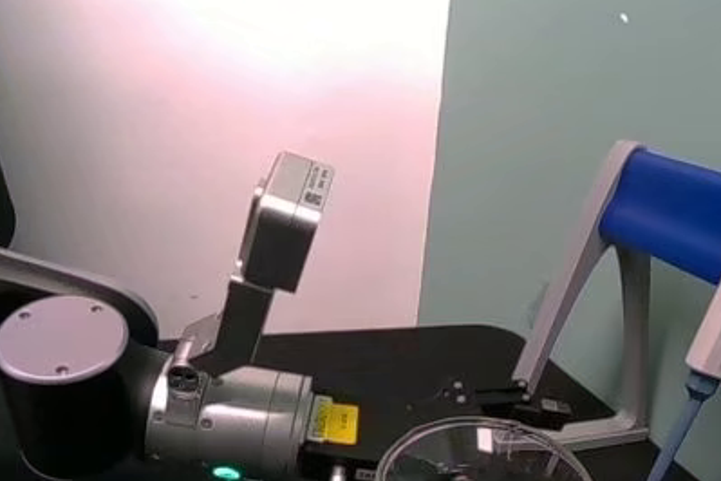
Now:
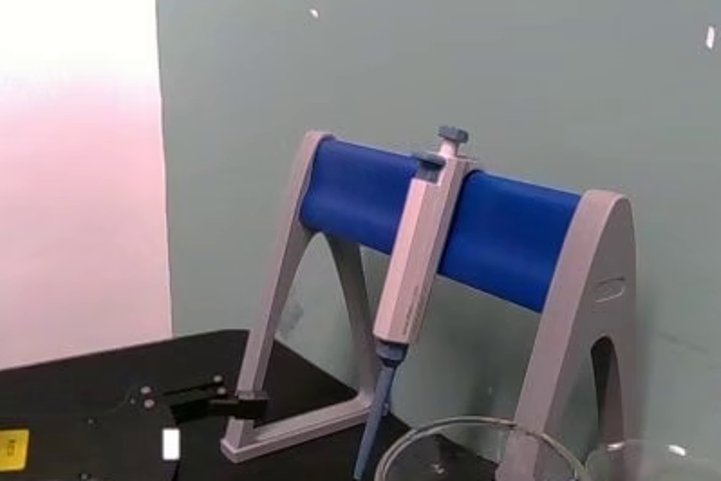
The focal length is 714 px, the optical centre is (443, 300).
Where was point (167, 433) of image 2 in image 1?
[480, 433]
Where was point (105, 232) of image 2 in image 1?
[374, 216]
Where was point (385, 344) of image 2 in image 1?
[697, 375]
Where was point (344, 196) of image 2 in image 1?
[656, 211]
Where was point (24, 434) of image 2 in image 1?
[354, 411]
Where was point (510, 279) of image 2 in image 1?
out of view
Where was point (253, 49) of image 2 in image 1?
[549, 52]
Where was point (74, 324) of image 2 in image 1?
[336, 298]
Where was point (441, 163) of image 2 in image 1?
out of view
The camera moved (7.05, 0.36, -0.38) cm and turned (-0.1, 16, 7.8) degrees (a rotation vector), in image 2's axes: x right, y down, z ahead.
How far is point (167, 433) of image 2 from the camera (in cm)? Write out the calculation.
In image 1: (480, 433)
Lens distortion: small
Corrected for the turn = (480, 433) rotated by (0.1, -16, -7.8) degrees = (297, 442)
Shift in x = 297 - 167 = 130 px
Pixels from centre = 297 - 443 = -146 px
Depth = (focal length · move right - pixels from centre · move ahead) / shift = (714 · 7.05 - (-146) · (-0.38)) / 130 = (5033.7 - 55.48) / 130 = 4978.22 / 130 = 38.3 cm
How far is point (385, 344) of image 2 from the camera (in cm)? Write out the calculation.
In image 1: (697, 375)
Lens distortion: small
Corrected for the turn = (697, 375) rotated by (0.1, -16, -7.8) degrees = (495, 349)
Shift in x = 495 - 385 = 110 px
Pixels from centre = 495 - 443 = 52 px
Depth = (focal length · move right - pixels from centre · move ahead) / shift = (714 · 7.05 - 52 · (-0.38)) / 110 = (5033.7 - (-19.76)) / 110 = 5053.46 / 110 = 45.9 cm
